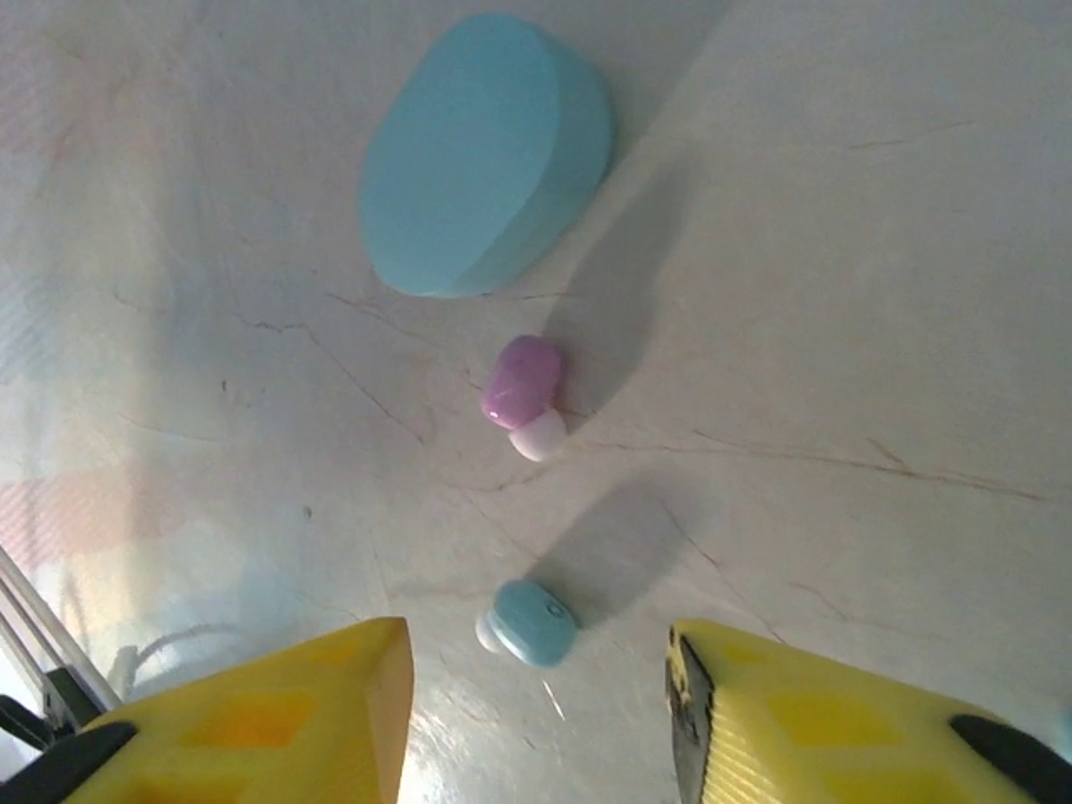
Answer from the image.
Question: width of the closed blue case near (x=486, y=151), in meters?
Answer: around 0.045 m

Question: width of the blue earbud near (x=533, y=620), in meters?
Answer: around 0.021 m

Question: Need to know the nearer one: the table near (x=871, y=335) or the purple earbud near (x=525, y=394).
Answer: the table

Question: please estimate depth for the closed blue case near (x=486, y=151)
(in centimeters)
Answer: around 12.2 cm

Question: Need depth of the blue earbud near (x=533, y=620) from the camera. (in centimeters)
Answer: around 14.8 cm

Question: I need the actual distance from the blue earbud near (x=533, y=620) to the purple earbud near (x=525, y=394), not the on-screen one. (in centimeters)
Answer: around 5.1 cm

